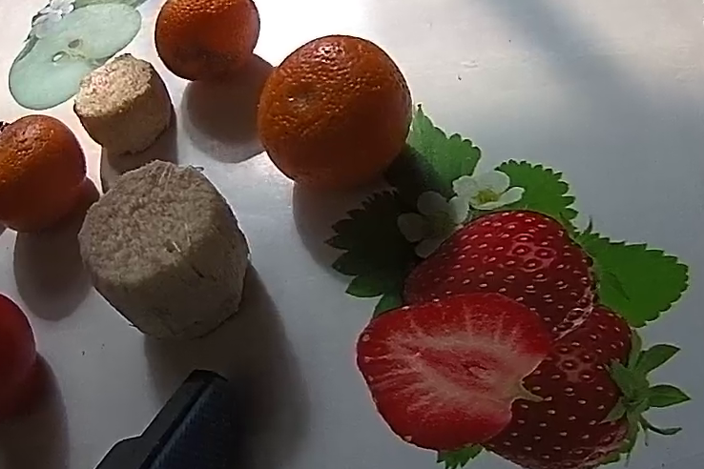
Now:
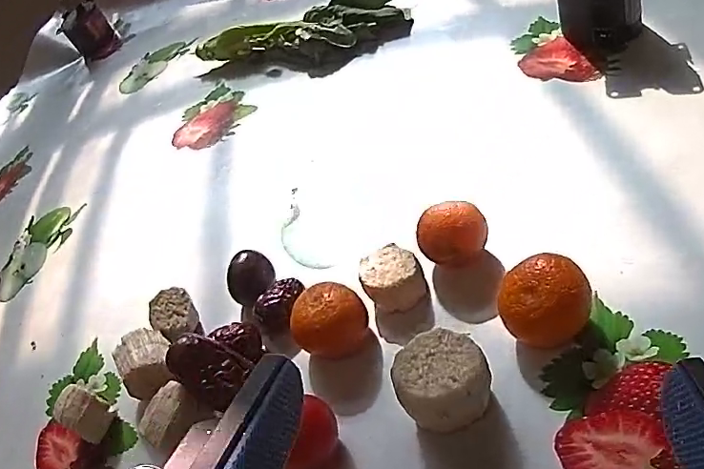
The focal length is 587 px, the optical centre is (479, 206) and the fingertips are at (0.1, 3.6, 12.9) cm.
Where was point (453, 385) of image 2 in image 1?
[168, 257]
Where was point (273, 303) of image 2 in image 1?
out of view
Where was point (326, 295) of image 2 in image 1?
[20, 133]
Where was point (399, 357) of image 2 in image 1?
[92, 216]
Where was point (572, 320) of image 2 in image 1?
[377, 142]
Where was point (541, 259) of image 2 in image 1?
[324, 43]
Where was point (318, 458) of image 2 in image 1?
[6, 391]
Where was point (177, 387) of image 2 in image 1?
out of view
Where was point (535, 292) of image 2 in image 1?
[312, 92]
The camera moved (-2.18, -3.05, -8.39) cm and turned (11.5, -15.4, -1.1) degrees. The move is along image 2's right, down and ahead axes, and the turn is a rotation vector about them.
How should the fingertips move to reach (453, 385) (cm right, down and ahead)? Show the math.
Same point in image 1: (168, 257)
Lens distortion: too large to triangulate
Depth by eye: about 18.9 cm
Right of the camera: about -0.9 cm
Down from the camera: about 6.0 cm
Offset = (right, down, depth) - fingertips = (-0.9, 6.0, 18.9) - (0.1, 3.6, 12.9) = (-1.0, 2.4, 6.0) cm
Would closing now pinch that exact spot? no
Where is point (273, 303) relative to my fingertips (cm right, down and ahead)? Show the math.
Same point in image 1: out of view, so can't triangulate
Depth by eye: about 24.8 cm
Right of the camera: about -9.2 cm
Down from the camera: about 4.3 cm
Offset = (right, down, depth) - fingertips = (-9.2, 4.3, 24.8) - (0.1, 3.6, 12.9) = (-9.3, 0.7, 11.9) cm
Would closing now pinch that exact spot? no
